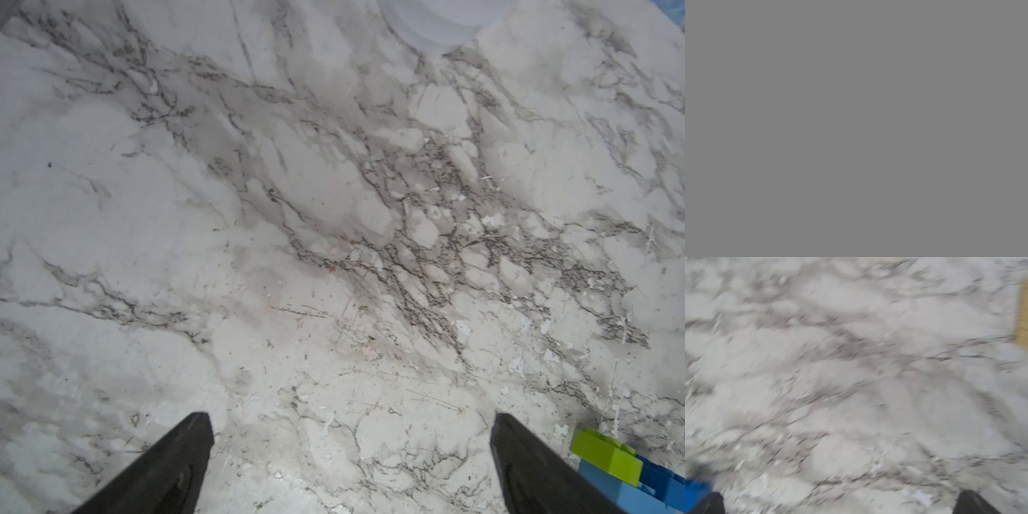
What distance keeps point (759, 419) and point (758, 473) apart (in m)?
0.057

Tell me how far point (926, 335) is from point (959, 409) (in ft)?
0.330

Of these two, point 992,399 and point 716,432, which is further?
point 992,399

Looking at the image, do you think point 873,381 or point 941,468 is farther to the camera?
point 873,381

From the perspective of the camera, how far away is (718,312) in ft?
1.089

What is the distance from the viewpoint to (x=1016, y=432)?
0.308 metres

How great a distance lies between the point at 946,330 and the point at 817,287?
195 mm

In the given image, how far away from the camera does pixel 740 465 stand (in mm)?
271

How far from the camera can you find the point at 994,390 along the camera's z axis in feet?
1.062

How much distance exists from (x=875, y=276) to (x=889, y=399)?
185mm

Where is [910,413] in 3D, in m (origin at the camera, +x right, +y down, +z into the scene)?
(0.063, 0.030, 0.306)

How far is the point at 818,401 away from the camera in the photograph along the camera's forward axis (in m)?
0.302

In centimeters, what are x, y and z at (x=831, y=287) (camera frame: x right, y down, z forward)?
(-3.9, -14.0, 35.9)

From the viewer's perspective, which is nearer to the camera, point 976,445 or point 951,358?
point 976,445

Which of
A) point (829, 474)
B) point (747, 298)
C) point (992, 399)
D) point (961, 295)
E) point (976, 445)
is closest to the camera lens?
point (829, 474)

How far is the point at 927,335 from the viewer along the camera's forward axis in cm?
34.4

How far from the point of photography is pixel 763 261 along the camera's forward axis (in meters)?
0.367

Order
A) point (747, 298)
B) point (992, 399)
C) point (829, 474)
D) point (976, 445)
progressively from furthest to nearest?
point (747, 298) > point (992, 399) > point (976, 445) > point (829, 474)

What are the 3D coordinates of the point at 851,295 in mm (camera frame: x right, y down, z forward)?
(-9, -127, 358)

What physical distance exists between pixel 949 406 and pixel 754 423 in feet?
0.786

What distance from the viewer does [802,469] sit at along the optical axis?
0.276 metres

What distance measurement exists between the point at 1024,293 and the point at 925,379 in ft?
0.660

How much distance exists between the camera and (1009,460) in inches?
11.69
